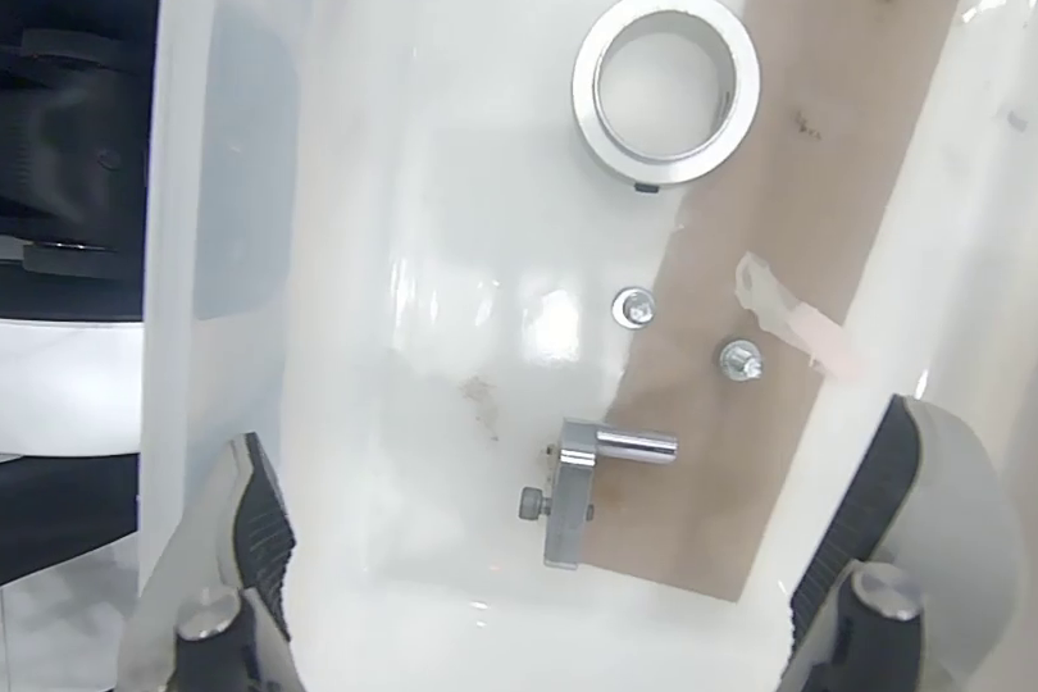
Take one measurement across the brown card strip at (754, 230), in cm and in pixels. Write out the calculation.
Actual size ≈ 5.8 cm
Opposite edges: (682, 207), (863, 265)
Size in the image = √((863 − 682)² + (265 − 207)²) = 190 px
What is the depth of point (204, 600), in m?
0.085
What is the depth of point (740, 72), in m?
0.162
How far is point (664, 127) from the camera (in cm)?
17.3
